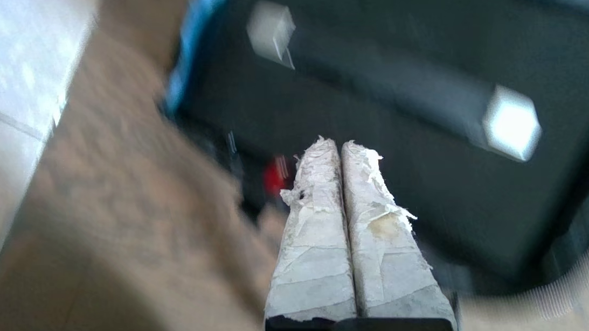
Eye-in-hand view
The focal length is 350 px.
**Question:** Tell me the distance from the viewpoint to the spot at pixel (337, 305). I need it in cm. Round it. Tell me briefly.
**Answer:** From the lens, the spot at pixel (337, 305) is about 7 cm away.

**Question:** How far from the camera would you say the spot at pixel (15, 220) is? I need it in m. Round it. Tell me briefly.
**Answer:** The camera is separated from the spot at pixel (15, 220) by 0.47 m.

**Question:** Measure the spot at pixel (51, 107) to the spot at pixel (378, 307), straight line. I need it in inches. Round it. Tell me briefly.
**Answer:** The spot at pixel (51, 107) and the spot at pixel (378, 307) are 21 in apart.

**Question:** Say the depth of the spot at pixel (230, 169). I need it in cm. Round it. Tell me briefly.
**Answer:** From the lens, the spot at pixel (230, 169) is about 24 cm away.

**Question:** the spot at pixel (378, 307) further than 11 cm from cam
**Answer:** No

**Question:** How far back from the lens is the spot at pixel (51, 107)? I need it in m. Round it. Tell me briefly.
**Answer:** In this image, the depth of the spot at pixel (51, 107) is roughly 0.47 m.

